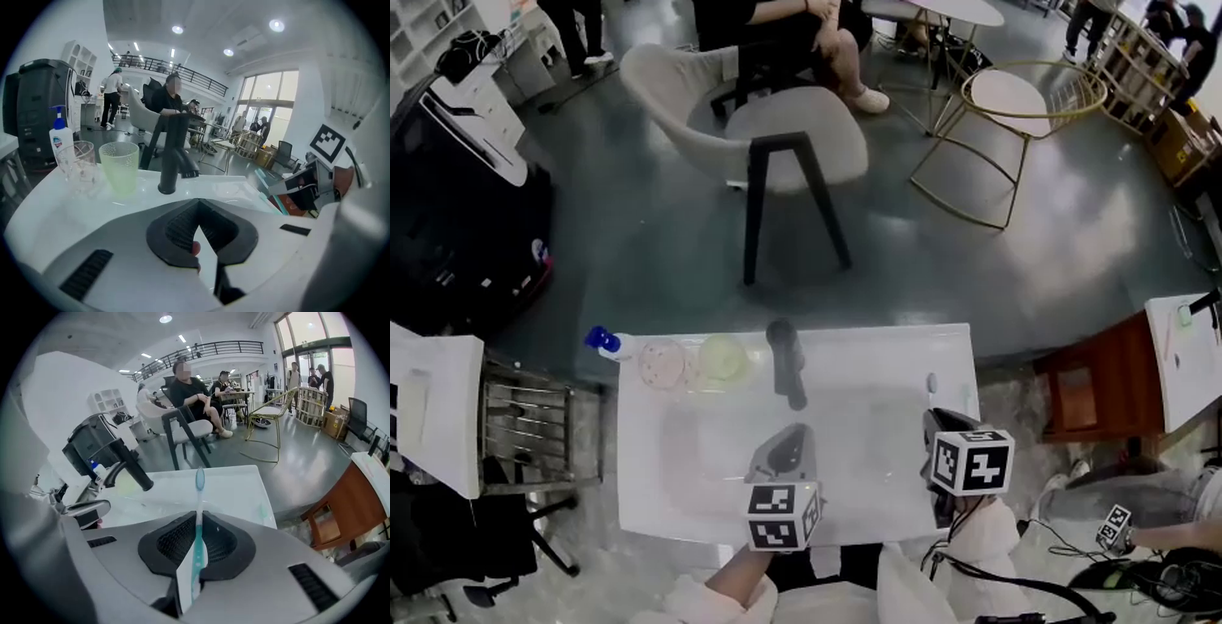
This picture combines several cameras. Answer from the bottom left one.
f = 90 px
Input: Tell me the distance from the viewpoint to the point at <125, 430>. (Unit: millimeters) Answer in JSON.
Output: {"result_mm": 1848}
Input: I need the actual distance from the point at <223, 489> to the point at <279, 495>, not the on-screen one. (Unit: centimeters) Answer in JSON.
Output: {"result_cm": 68.7}
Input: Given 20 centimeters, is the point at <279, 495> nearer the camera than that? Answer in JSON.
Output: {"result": false}
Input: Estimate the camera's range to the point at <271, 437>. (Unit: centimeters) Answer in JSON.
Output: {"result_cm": 116.7}
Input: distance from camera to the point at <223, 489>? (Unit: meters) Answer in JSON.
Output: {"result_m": 0.222}
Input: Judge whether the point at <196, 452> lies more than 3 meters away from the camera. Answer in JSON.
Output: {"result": false}
